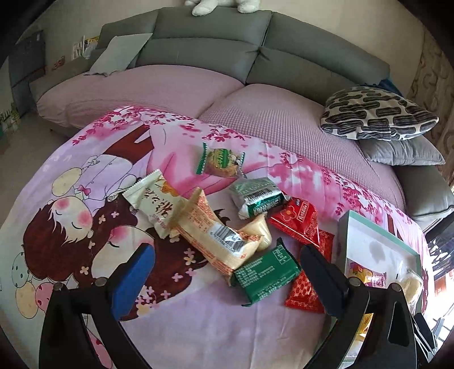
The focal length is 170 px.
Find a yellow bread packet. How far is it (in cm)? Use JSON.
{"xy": [224, 246], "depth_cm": 16.7}
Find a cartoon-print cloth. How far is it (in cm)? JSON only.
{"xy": [185, 310], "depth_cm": 15.3}
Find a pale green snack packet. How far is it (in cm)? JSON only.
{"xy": [254, 196], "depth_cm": 21.3}
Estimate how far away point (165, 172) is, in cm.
25.5
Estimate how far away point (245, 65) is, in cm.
73.1
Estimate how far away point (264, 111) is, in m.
0.45
